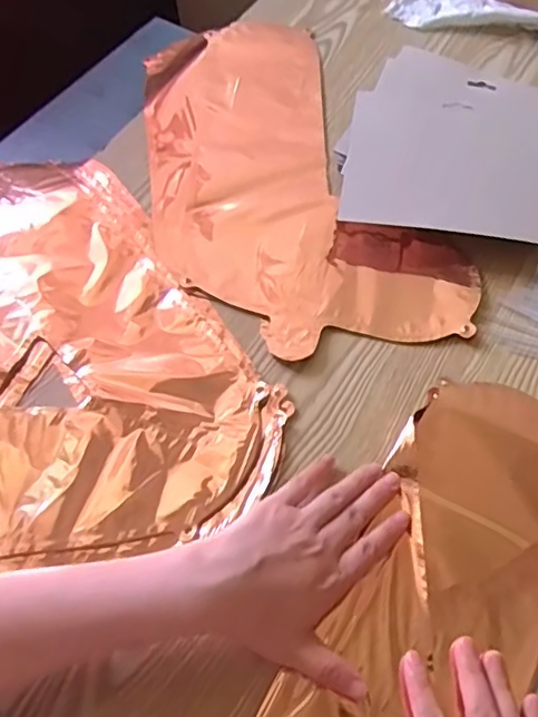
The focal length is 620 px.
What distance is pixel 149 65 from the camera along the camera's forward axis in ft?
2.29

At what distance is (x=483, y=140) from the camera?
566mm

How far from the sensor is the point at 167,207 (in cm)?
57.3

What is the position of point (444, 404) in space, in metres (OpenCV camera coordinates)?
(0.131, 0.034, 0.460)

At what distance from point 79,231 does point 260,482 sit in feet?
0.92

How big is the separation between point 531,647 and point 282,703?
15.8cm

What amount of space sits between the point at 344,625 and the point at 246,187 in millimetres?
383

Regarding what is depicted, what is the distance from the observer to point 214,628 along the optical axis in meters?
0.36

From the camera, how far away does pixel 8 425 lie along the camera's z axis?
1.533ft

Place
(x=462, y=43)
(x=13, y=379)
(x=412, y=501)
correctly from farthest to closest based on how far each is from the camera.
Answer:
(x=462, y=43), (x=13, y=379), (x=412, y=501)

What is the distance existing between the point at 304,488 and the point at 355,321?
151mm

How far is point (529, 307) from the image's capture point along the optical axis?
0.50m

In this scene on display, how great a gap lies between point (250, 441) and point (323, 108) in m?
0.37

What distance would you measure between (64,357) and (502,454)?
13.41 inches

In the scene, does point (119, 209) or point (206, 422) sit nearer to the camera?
point (206, 422)

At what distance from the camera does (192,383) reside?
0.48 metres

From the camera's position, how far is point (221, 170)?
587 millimetres

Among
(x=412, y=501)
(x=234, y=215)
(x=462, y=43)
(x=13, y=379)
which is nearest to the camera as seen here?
(x=412, y=501)

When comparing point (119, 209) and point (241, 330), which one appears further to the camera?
point (119, 209)

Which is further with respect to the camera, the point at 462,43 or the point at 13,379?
the point at 462,43

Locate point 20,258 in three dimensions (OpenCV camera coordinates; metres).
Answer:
(-0.207, -0.083, 0.526)

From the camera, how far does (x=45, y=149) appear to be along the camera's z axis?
2.074ft

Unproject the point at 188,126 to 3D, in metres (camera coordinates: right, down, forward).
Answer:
(-0.079, -0.230, 0.617)
